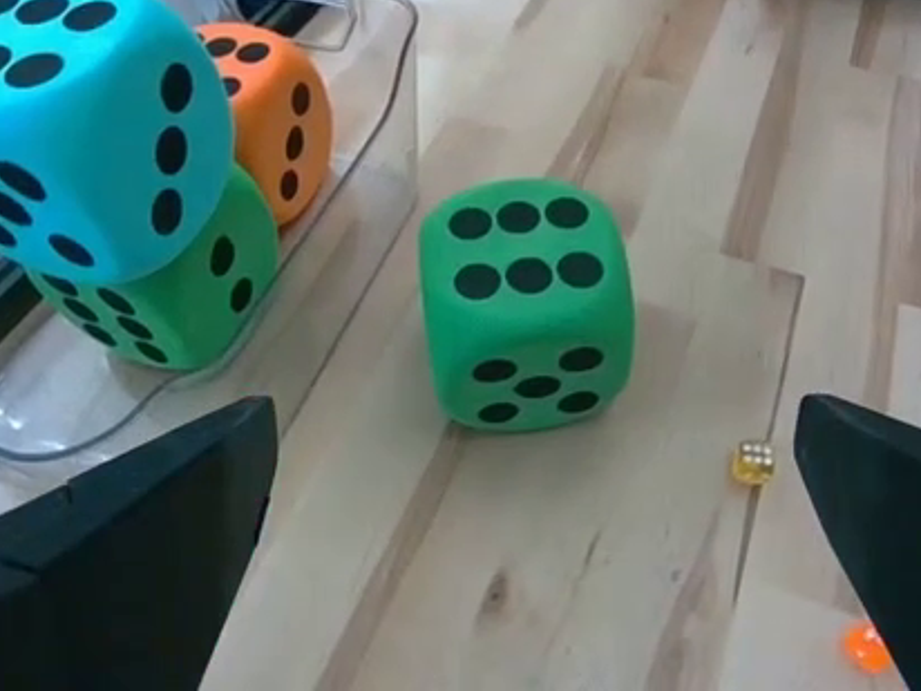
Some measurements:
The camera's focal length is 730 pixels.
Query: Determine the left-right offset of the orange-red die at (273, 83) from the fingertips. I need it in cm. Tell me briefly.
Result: About 10.8cm left.
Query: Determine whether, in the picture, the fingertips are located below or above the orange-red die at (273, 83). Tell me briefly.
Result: The fingertips appear below the orange-red die at (273, 83) in the picture.
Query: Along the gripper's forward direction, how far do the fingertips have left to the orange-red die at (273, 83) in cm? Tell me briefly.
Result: Around 26.2cm to go.
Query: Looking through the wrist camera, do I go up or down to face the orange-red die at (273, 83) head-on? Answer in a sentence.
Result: Move the hand up.
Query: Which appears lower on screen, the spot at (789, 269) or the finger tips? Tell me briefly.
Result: In the picture, the finger tips appear lower than the spot at (789, 269).
